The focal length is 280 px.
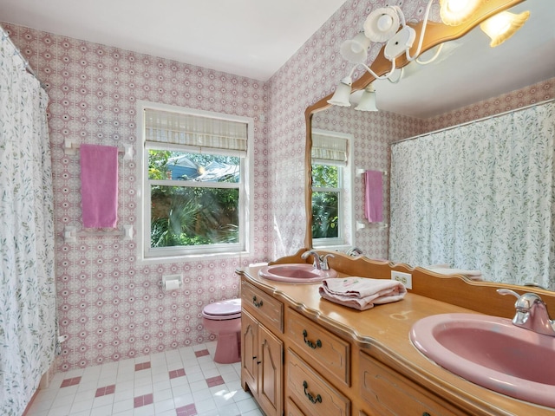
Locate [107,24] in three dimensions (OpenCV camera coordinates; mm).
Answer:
(-1233, -1328, 2047)

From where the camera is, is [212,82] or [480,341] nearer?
[480,341]

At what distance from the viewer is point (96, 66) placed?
7.50 feet

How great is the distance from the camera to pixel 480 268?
1.14 metres

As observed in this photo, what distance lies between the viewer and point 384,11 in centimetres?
134

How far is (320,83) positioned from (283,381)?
1.91 metres

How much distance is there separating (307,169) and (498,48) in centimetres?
125

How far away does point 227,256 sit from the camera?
108 inches

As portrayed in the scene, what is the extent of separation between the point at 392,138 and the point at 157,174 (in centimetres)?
202

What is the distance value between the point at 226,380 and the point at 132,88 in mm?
2466

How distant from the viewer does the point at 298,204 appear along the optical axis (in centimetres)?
233

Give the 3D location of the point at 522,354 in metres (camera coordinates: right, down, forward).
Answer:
(0.72, 0.43, 0.83)

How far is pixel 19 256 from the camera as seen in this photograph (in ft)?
5.25

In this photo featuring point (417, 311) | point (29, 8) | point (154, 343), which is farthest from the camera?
point (154, 343)

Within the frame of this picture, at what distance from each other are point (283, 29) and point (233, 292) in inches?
90.4

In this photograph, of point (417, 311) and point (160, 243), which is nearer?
point (417, 311)

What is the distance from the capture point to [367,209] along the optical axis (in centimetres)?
167

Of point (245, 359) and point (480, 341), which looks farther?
point (245, 359)

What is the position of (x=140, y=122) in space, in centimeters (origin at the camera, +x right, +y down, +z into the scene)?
(-118, -73, 242)

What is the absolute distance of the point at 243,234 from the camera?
114 inches

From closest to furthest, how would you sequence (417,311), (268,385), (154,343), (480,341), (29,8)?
(480,341)
(417,311)
(268,385)
(29,8)
(154,343)

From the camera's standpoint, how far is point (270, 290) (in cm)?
146

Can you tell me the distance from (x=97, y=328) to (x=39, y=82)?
1.90 metres
